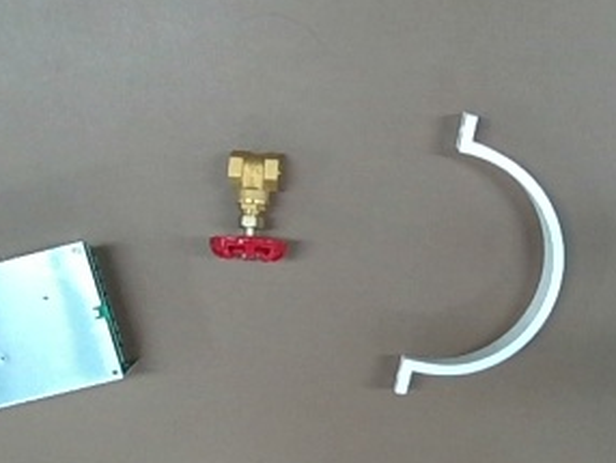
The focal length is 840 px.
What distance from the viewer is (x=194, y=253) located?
1.953ft

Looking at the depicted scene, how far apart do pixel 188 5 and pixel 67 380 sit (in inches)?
10.59

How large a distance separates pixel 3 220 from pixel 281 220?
0.20 m

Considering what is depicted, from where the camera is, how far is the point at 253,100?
0.58 meters

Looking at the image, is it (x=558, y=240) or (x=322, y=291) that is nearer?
(x=558, y=240)

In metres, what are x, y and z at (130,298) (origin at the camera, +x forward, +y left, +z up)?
(0.602, 0.127, -0.048)

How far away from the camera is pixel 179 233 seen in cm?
59.4

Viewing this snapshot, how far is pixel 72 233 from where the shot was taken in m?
0.60

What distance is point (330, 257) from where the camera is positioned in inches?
23.25

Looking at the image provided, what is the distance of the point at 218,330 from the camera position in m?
0.60

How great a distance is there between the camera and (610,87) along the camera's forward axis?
0.56 meters

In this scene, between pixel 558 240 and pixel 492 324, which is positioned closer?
pixel 558 240

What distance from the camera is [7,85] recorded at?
0.58m

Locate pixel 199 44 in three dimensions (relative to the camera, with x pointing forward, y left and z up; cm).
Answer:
(57.3, 7.4, 12.8)

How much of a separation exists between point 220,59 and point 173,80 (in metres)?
0.04

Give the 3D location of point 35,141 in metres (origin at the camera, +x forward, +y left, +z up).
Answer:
(0.589, 0.191, 0.063)

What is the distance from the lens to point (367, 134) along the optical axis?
22.70 inches

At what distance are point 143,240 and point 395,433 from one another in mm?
230

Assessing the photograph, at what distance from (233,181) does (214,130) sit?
38mm
